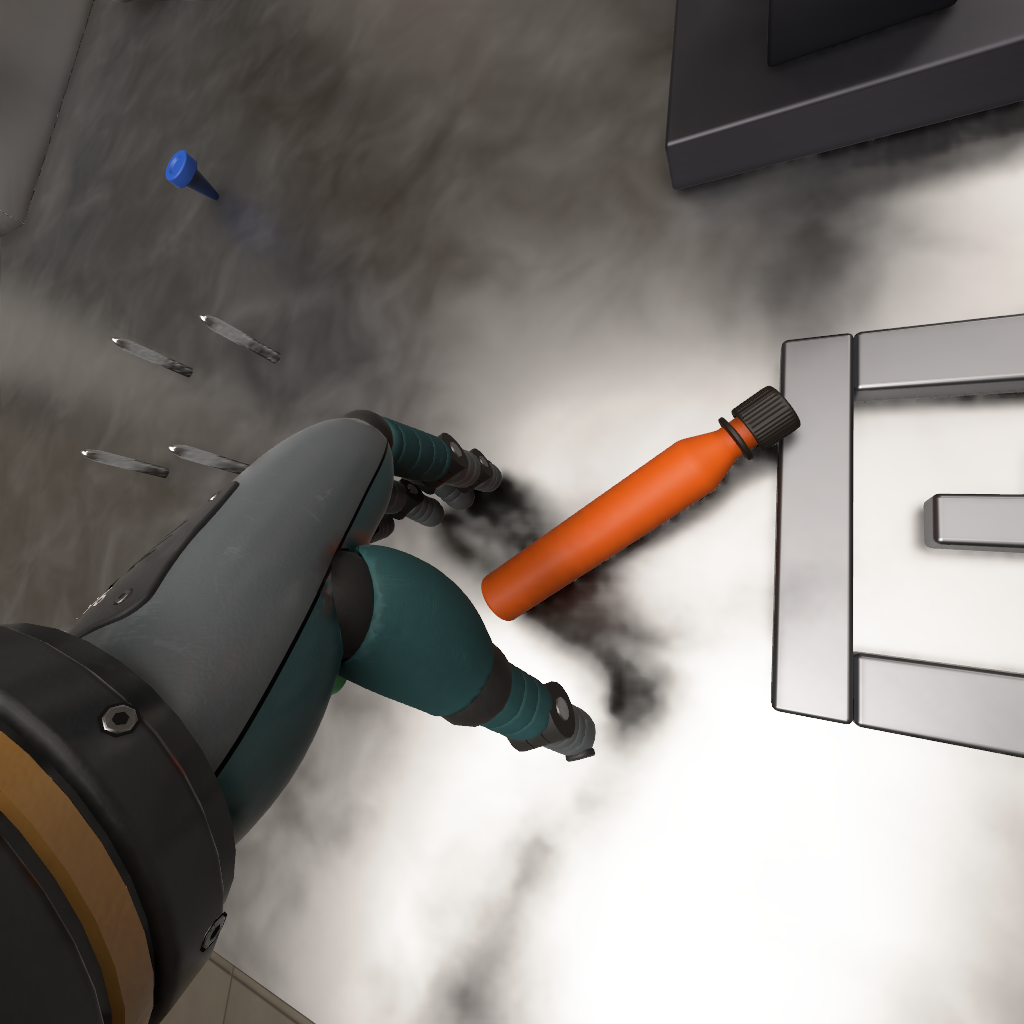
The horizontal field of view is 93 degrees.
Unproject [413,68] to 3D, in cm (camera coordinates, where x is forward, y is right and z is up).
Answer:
(32.5, -6.6, 29.7)

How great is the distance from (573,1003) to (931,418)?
0.789 feet

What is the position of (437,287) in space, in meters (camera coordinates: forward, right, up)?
(0.275, -0.042, 0.128)

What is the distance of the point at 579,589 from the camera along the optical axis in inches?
8.03

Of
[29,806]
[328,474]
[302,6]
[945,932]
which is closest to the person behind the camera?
[29,806]

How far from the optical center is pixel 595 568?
0.203 metres

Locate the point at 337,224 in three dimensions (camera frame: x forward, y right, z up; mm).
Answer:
(328, -118, 195)

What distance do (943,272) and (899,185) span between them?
0.040 metres

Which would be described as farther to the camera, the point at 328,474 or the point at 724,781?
the point at 724,781

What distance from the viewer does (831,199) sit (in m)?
0.190

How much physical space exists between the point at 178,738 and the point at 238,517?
0.041 metres

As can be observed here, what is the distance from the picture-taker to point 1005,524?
0.140 m

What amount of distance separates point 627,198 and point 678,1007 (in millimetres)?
322

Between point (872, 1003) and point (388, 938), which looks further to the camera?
point (388, 938)

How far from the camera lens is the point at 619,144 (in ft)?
0.786

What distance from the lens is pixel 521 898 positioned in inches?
7.48

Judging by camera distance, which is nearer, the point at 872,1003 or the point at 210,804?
the point at 210,804

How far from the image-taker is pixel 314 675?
3.15 inches

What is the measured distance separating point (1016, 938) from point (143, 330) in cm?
60.6

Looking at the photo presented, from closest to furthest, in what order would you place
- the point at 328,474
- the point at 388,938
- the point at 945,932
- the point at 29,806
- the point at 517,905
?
the point at 29,806 < the point at 328,474 < the point at 945,932 < the point at 517,905 < the point at 388,938

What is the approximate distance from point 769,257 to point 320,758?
1.014 ft

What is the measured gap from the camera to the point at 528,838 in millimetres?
193

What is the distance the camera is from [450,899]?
20.2cm
